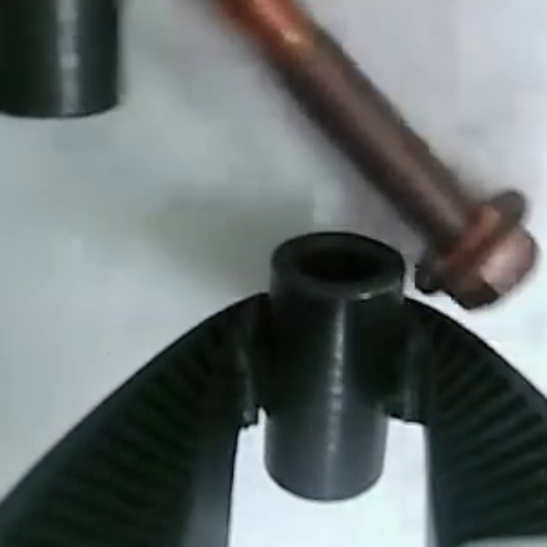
distance camera to the black sleeve @ column 337, row 383: 12 cm
the black sleeve @ column 337, row 383 / the copper bolt @ column 308, row 75 distance: 4 cm
the black sleeve @ column 337, row 383 length: 4 cm
width (the black sleeve @ column 337, row 383): 2 cm
